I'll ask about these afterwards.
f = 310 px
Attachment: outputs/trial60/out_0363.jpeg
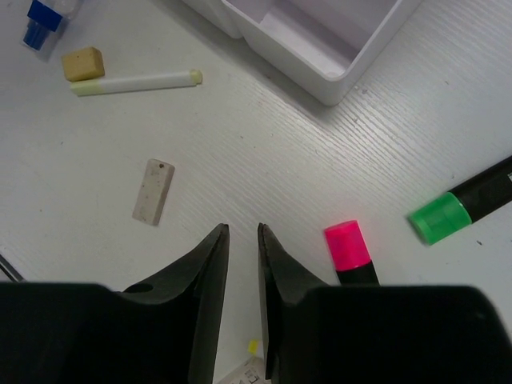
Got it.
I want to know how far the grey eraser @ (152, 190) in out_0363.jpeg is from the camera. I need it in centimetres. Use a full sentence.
Looking through the camera, the grey eraser @ (152, 190) in out_0363.jpeg is about 26.5 centimetres away.
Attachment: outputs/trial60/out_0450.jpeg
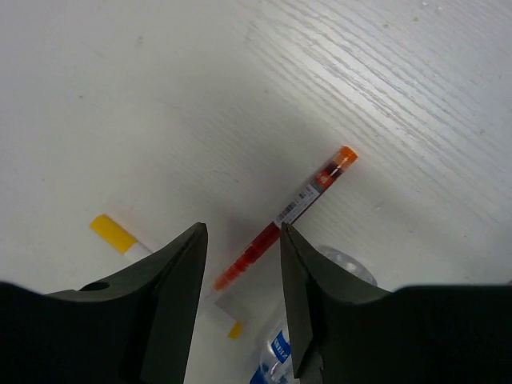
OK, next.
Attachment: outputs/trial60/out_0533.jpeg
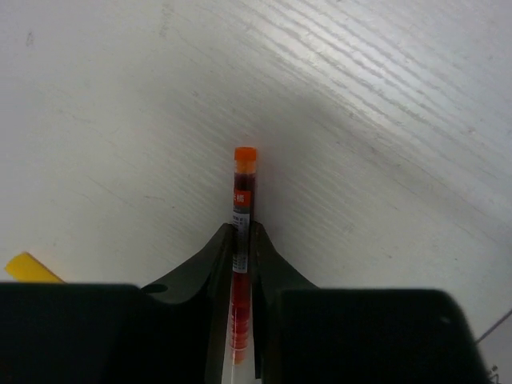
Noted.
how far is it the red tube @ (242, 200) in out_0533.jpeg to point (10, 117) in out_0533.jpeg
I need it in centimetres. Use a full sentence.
A straight line from the red tube @ (242, 200) in out_0533.jpeg to point (10, 117) in out_0533.jpeg would be 12.1 centimetres long.
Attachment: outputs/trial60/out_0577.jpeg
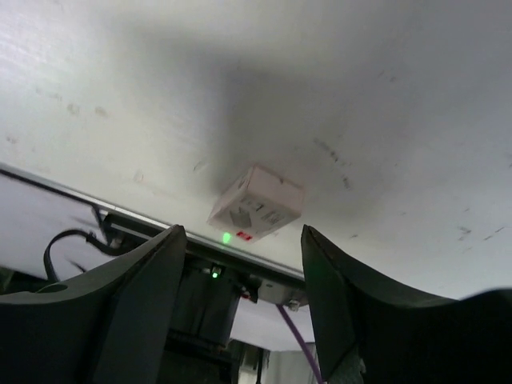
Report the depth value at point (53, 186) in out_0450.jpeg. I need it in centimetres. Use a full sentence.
The distance between the lens and point (53, 186) in out_0450.jpeg is 21.5 centimetres.
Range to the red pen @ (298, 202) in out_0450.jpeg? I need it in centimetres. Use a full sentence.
The range from the camera to the red pen @ (298, 202) in out_0450.jpeg is 17.5 centimetres.
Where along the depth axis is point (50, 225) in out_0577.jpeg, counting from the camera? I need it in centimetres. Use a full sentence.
The z-distance from the camera to point (50, 225) in out_0577.jpeg is 31.4 centimetres.
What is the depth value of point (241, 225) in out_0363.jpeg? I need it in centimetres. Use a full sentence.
Looking through the camera, point (241, 225) in out_0363.jpeg is about 26.3 centimetres away.
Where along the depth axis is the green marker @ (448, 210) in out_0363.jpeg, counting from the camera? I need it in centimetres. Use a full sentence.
From where the picture was taken, the green marker @ (448, 210) in out_0363.jpeg is about 21.7 centimetres away.
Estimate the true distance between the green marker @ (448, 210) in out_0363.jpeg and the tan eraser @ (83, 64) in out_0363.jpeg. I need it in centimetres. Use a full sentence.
The Euclidean distance from the green marker @ (448, 210) in out_0363.jpeg to the tan eraser @ (83, 64) in out_0363.jpeg measures 31.7 centimetres.
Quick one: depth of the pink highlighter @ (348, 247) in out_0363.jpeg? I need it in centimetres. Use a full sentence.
Seen from the camera, the pink highlighter @ (348, 247) in out_0363.jpeg lies at a depth of 23.1 centimetres.
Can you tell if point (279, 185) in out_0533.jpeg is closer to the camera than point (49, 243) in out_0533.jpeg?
Yep.
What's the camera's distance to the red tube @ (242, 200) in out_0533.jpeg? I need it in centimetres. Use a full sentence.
Along the camera's viewing axis, the red tube @ (242, 200) in out_0533.jpeg is 14.0 centimetres out.
